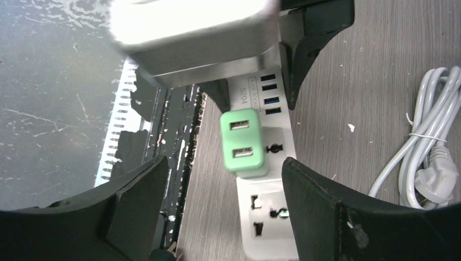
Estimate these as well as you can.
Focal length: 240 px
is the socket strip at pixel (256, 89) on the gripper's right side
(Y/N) Y
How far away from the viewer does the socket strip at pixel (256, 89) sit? Close to 202 millimeters.
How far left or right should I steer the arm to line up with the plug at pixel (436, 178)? Something like 202 millimeters right.
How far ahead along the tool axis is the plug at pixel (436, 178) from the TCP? Something like 27 millimeters.
